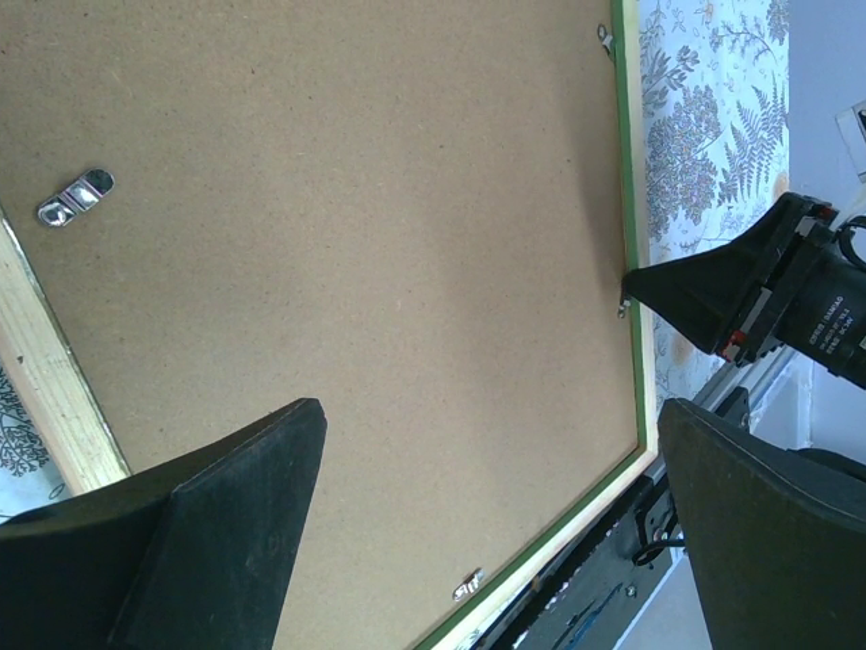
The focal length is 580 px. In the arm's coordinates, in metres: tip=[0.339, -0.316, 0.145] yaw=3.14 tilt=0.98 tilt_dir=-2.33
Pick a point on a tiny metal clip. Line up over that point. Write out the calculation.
Tiny metal clip: at (87, 190)
Going straight down, the gripper lands at: (278, 330)
Offset right in the image ≈ -0.057 m
Offset up in the image ≈ 0.055 m
Image right, in the arm's axes = (cos(yaw), sin(yaw)) = (cos(3.14), sin(3.14)) = (-1.000, 0.002)
Image up, in the arm's axes = (-sin(yaw), cos(yaw)) = (-0.002, -1.000)
Move = offset right · image right + offset up · image up = -0.057 · (-1.000, 0.002) + 0.055 · (-0.002, -1.000) = (0.057, -0.055) m
Target = tip + move = (0.339, -0.316) + (0.057, -0.055) = (0.396, -0.371) m
Distance to move = √(0.057² + (-0.055)²) = 0.079 m
Lined up already (within 0.02 m)? 0.079 ≥ 0.02, so no
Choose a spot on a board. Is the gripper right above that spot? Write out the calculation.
Board: at (349, 247)
Going straight down, the gripper lands at: (278, 330)
Offset right in the image ≈ 0.034 m
Offset up in the image ≈ 0.032 m
Image right, in the arm's axes = (cos(yaw), sin(yaw)) = (cos(3.14), sin(3.14)) = (-1.000, 0.002)
Image up, in the arm's axes = (-sin(yaw), cos(yaw)) = (-0.002, -1.000)
Move = offset right · image right + offset up · image up = 0.034 · (-1.000, 0.002) + 0.032 · (-0.002, -1.000) = (-0.034, -0.032) m
Target = tip + move = (0.339, -0.316) + (-0.034, -0.032) = (0.305, -0.348) m
Distance to move = √((-0.034)² + (-0.032)²) = 0.047 m
Lined up (within 0.02 m)? 0.047 ≥ 0.02, so no
